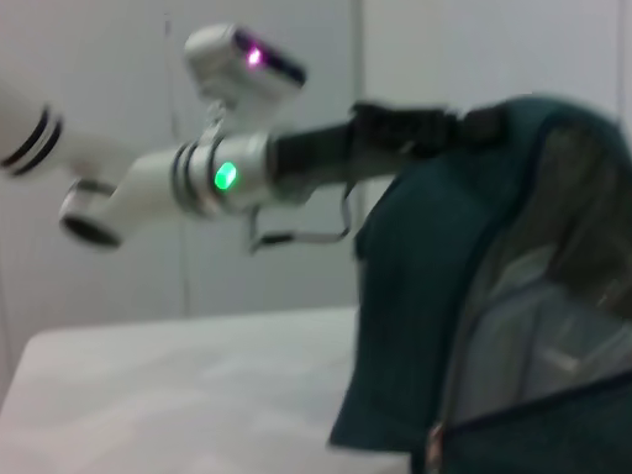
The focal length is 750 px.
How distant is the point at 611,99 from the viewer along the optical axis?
2.280 feet

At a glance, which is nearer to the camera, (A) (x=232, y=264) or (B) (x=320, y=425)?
(B) (x=320, y=425)

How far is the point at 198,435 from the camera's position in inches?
22.10

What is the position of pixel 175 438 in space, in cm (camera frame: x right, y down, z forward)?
(-10.4, 14.9, 55.3)

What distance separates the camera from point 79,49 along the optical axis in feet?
4.043

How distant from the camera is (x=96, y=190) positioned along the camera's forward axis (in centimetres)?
54.1

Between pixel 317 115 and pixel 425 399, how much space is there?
3.287ft

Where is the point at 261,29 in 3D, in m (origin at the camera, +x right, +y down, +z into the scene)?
(-0.093, -0.352, 1.265)

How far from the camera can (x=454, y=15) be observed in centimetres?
95.1

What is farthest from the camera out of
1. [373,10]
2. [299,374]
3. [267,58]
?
[373,10]

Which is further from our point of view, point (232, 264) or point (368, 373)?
point (232, 264)

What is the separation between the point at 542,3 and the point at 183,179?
0.467 metres

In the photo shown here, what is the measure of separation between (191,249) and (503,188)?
109.6cm

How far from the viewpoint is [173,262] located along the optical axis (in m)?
1.428

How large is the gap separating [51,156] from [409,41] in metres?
0.687

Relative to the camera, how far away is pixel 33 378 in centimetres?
65.5

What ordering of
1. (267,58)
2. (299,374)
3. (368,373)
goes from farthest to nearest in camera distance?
(299,374) > (267,58) > (368,373)

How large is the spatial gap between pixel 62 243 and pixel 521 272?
3.725 feet

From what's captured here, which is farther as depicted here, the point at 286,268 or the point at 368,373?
the point at 286,268

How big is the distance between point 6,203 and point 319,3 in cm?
66.0

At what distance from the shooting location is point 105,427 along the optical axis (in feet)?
1.860

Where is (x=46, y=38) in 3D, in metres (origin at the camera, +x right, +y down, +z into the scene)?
(-0.440, -0.323, 1.220)

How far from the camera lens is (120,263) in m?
1.412
